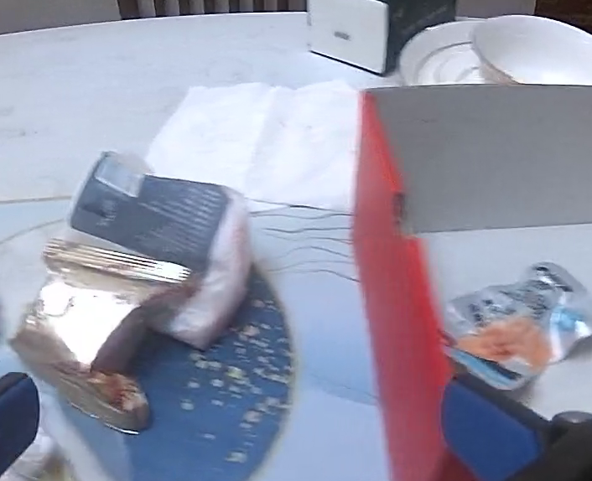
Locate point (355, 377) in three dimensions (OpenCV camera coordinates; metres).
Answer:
(0.032, 0.072, 0.325)

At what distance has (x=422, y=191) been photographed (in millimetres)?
374

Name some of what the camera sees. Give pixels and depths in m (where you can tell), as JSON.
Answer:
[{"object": "red box", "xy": [376, 246]}, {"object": "dark blue packet", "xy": [154, 216], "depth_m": 0.331}, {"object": "silver foil packet", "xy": [90, 331], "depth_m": 0.296}, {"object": "snack pouch", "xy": [527, 323], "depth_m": 0.327}, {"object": "tissue box", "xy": [381, 5], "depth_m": 0.497}, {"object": "spread paper napkin", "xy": [258, 131], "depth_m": 0.475}]

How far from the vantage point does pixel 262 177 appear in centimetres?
44.0

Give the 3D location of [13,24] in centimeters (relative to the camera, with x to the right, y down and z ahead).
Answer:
(-63.5, -49.4, 125.9)

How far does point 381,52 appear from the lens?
0.528 metres

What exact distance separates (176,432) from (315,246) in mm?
151

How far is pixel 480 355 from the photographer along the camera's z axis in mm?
310

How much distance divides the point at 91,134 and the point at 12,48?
0.231 meters

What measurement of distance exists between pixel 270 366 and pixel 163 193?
0.357ft

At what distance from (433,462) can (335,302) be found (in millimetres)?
173

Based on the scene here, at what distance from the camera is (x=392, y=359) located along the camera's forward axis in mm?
281

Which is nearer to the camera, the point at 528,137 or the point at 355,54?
the point at 528,137

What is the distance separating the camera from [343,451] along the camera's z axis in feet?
0.963

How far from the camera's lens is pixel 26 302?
36.2cm

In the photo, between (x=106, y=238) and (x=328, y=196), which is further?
(x=328, y=196)

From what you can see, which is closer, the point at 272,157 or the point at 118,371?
the point at 118,371

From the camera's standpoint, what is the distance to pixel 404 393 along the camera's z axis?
25.1cm
